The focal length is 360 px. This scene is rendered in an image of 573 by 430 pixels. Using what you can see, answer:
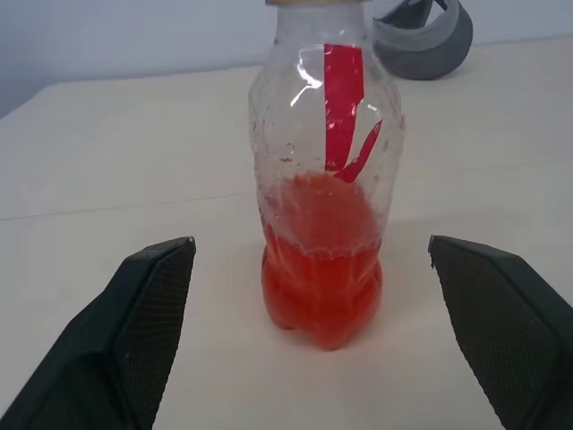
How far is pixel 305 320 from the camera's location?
16.2cm

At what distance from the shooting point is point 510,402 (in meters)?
0.068

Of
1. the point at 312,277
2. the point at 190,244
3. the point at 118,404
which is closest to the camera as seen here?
the point at 118,404

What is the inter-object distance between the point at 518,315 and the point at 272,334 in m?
0.136

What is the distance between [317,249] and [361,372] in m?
0.072

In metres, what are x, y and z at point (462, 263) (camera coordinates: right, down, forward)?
(0.043, 0.011, 0.085)

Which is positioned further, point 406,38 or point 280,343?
point 406,38

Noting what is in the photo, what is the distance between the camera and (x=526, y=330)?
63 millimetres

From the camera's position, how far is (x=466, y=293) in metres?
0.083

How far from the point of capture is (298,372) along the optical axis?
0.169 m

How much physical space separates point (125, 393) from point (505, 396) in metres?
0.073

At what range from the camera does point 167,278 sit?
81 mm

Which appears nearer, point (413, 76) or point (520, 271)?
point (520, 271)

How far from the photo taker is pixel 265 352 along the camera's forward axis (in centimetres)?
17.6

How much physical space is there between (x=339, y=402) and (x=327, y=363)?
0.77 inches

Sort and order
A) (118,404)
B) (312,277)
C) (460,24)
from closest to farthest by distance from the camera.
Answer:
(118,404)
(312,277)
(460,24)

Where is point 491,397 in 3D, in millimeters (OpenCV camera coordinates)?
(45, 40, 76)

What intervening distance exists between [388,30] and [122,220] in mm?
383

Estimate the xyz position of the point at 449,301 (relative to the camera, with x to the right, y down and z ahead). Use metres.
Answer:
(0.044, 0.023, 0.093)

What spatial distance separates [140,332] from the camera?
0.216 feet

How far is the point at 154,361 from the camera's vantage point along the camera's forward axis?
0.235ft

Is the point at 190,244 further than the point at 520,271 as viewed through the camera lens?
Yes
